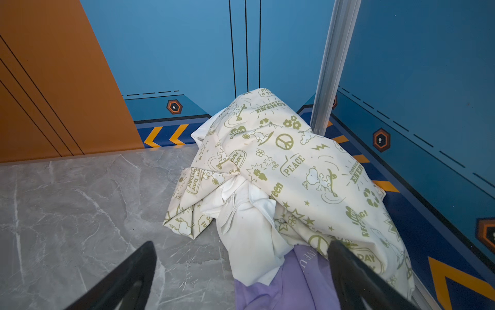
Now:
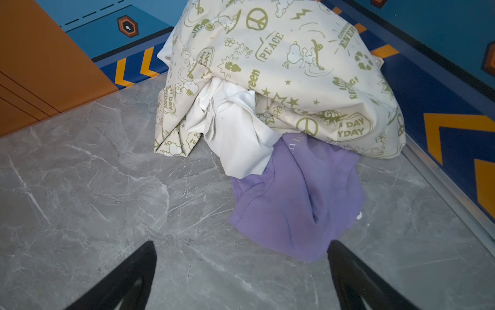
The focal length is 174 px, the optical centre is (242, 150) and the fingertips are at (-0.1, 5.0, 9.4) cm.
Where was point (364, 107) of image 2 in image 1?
[375, 247]
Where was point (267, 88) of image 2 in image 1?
[288, 202]
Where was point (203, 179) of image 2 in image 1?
[205, 271]
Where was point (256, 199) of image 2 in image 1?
out of view
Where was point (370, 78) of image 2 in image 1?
[377, 215]
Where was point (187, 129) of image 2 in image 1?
[201, 210]
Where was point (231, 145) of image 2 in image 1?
[246, 247]
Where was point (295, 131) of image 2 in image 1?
[305, 243]
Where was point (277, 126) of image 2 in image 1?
[289, 235]
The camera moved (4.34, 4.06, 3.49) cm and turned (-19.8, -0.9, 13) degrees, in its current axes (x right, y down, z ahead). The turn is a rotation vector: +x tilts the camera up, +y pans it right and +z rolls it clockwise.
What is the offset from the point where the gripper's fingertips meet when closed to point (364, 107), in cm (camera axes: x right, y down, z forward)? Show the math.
Match in image 1: (375, 247)
Lens distortion: small, but non-square pixels can throw off triangulation
Depth by eye: about 20.0 cm
Right of the camera: about 14.2 cm
Down from the camera: about -4.6 cm
From the fingertips = (right, down, depth) - fingertips = (14.2, -4.6, 20.0) - (-0.1, 5.0, 9.4) = (14.3, -9.6, 10.6) cm
Would closing now pinch that exact spot? no
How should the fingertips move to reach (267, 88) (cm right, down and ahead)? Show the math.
Match in image 1: (288, 202)
Lens distortion: small, but non-square pixels can throw off triangulation
Depth by eye: about 22.9 cm
Right of the camera: about 3.4 cm
Down from the camera: about -7.5 cm
From the fingertips = (right, down, depth) - fingertips = (3.4, -7.5, 22.9) - (-0.1, 5.0, 9.4) = (3.5, -12.5, 13.5) cm
Would closing now pinch that exact spot? no
